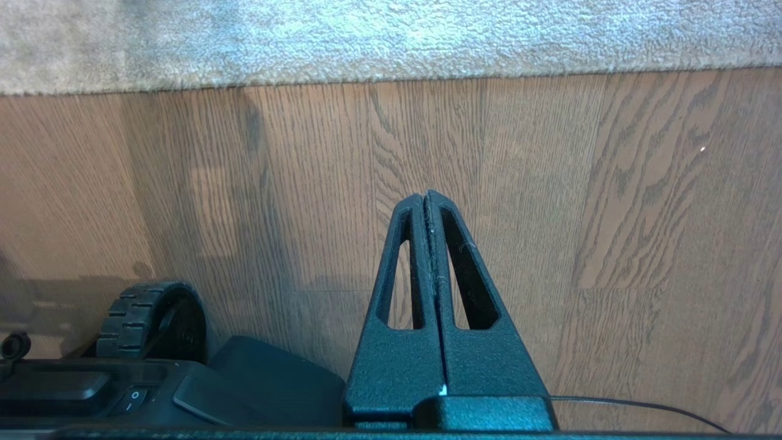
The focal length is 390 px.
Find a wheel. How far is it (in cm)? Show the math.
Location: (153, 327)
Edge pixels: (107, 318), (205, 322)
Apparent span = sqrt((205 - 107)^2 + (322 - 318)^2) = 98 px
Actual span ≈ 12.0 cm
Depth = focal length * actual span / apparent span = 390 * 12.0 / 98 = 47.8 cm
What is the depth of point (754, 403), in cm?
60.1
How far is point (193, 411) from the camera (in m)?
0.338
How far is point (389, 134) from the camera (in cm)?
44.6
